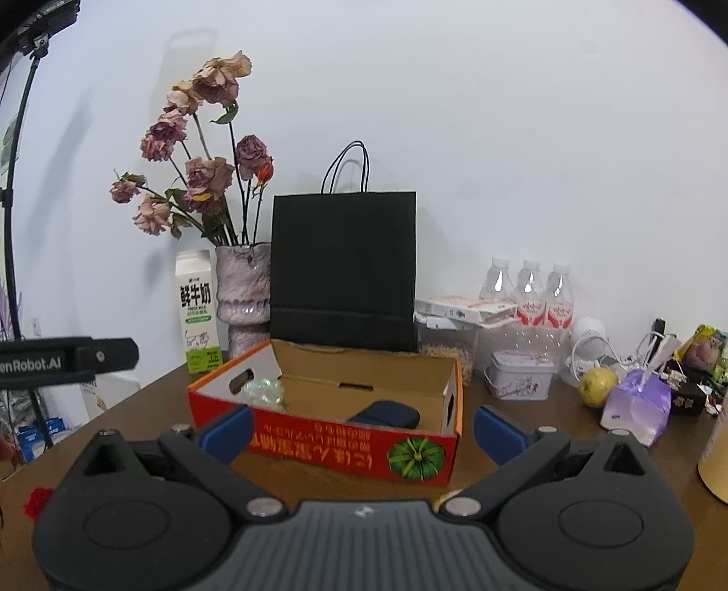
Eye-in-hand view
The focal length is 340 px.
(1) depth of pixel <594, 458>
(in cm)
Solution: 6.6 centimeters
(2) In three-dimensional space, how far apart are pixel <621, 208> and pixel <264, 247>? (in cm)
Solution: 72.5 centimeters
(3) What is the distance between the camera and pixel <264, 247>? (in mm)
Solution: 589 millimeters
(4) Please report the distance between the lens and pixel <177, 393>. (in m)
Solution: 0.520 meters
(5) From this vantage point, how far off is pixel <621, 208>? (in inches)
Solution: 20.5 inches
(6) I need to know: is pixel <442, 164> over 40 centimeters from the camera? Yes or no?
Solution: yes
